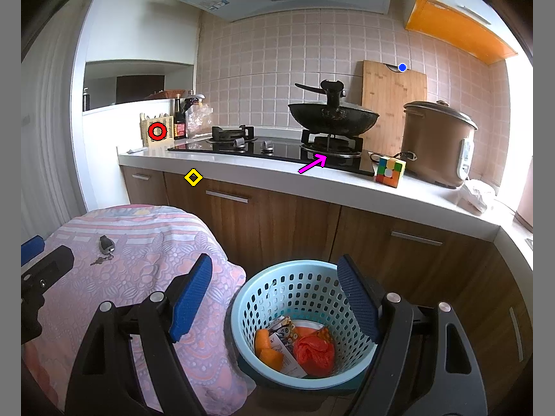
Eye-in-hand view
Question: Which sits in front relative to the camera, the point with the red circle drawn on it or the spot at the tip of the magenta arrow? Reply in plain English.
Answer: The spot at the tip of the magenta arrow, I think.

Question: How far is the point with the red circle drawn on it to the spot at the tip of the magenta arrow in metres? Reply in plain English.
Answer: Roughly 0.841 m.

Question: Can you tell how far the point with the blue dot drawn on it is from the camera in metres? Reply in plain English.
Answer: Around 0.588 m.

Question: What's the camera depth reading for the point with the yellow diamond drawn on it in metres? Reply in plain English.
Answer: Depth: 0.559 m.

